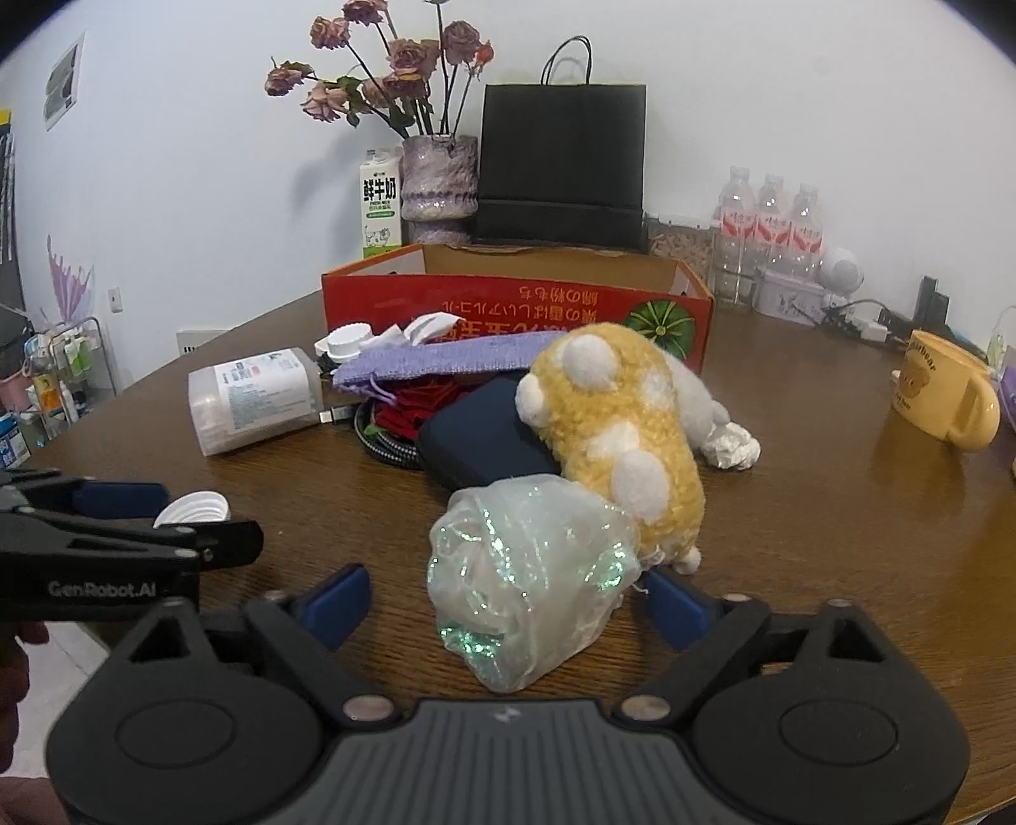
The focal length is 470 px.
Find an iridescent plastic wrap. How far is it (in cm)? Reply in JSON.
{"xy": [534, 560], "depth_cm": 12.0}
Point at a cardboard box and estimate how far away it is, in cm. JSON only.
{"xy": [499, 287], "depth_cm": 34.8}
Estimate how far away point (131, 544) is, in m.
0.103
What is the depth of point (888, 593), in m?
0.164
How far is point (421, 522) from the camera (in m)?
0.212
